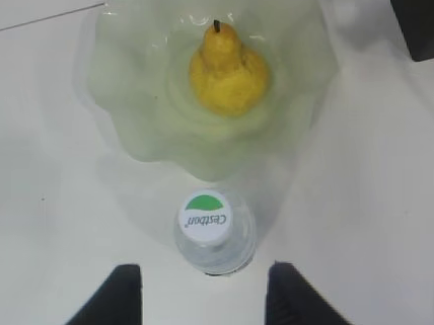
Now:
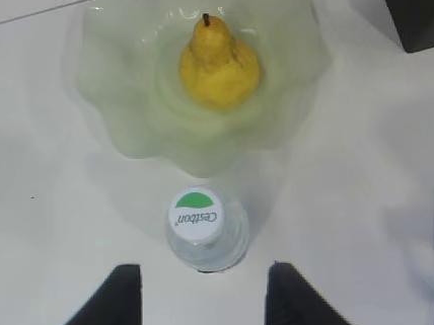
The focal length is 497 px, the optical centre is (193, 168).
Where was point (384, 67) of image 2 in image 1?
[392, 75]
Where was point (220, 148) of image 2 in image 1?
[228, 153]
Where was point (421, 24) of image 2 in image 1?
[429, 33]
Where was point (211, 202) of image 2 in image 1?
[220, 205]
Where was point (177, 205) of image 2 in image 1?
[188, 207]
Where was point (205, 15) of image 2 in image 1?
[215, 22]
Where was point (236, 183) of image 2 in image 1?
[243, 188]
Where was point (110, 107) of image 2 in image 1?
[120, 111]
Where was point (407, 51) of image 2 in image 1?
[414, 59]
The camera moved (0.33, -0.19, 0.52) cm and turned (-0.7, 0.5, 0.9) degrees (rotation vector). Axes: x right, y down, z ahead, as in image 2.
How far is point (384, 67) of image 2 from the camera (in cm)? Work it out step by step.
Same point in image 1: (392, 75)
Lens distortion: small
Corrected for the turn = (392, 75) rotated by (0.7, -0.5, -0.9) degrees = (386, 66)
Shift in x = 386 - 384 = 2 px, too small to triangulate
Estimated depth ≈ 47.1 cm
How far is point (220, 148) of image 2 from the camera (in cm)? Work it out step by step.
Same point in image 1: (228, 153)
Lens distortion: small
Corrected for the turn = (228, 153) rotated by (0.7, -0.5, -0.9) degrees = (223, 146)
Shift in x = 223 - 220 = 3 px, too small to triangulate
Estimated depth ≈ 44.5 cm
